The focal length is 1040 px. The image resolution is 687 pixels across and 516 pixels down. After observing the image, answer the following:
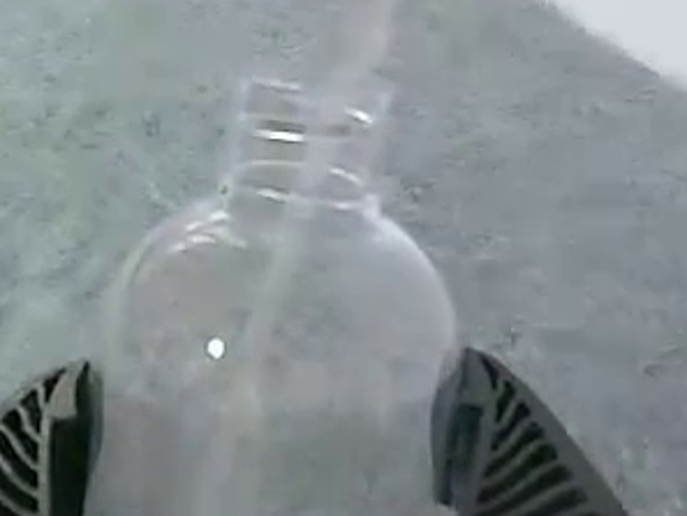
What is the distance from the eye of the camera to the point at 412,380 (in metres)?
0.124

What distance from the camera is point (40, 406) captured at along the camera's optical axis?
113mm

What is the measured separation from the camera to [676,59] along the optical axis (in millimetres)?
472

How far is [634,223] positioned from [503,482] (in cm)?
28.8

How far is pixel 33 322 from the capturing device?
27.7 cm

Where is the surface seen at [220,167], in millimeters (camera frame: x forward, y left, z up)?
(346, 41, 30)

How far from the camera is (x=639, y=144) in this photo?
424 millimetres

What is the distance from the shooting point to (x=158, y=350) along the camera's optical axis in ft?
0.406

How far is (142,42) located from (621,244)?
0.193 m

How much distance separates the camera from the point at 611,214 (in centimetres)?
38.0

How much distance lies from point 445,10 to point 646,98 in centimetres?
9.8

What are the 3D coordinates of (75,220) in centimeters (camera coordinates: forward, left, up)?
(31.1, 8.1, 1.1)

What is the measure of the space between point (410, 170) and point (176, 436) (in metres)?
0.257

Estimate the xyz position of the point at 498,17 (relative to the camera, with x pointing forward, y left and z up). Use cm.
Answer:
(48.1, -7.2, 11.2)

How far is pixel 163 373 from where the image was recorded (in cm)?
12.3

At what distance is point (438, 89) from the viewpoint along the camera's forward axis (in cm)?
41.9

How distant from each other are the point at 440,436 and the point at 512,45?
362 millimetres
